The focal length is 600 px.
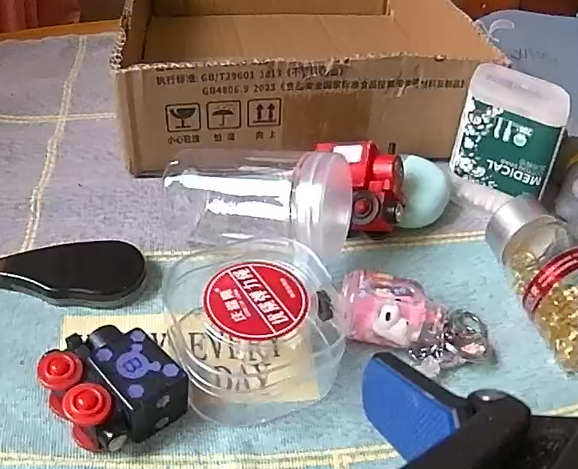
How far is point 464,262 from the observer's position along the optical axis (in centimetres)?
33.7

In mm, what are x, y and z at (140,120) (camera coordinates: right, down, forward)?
(-87, -68, 340)

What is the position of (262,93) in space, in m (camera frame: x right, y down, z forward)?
(-0.014, -0.083, 0.343)

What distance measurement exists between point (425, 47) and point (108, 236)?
327 millimetres

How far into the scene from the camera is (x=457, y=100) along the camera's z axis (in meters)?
0.369

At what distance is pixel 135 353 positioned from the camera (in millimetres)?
240

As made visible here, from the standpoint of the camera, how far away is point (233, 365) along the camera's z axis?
0.785 ft

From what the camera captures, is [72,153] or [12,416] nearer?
[12,416]

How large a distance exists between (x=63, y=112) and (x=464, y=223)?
29.8cm

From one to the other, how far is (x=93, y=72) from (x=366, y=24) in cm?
26.7

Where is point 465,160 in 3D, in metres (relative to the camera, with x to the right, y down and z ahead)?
(0.110, -0.044, 0.356)

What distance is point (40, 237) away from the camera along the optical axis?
1.060 feet

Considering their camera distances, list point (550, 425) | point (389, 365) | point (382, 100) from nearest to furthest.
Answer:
point (550, 425)
point (389, 365)
point (382, 100)

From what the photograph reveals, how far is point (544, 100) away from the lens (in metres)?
0.324

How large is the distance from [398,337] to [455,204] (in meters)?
0.133

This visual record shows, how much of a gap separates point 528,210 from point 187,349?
19.9 cm

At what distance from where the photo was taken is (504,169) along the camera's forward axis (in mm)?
346

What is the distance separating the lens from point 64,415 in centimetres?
23.6

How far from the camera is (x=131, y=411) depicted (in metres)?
0.221

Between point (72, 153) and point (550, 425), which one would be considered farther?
point (72, 153)

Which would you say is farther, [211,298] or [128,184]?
[128,184]

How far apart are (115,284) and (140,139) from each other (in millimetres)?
102

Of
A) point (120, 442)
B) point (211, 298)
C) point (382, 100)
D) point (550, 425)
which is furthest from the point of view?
point (382, 100)
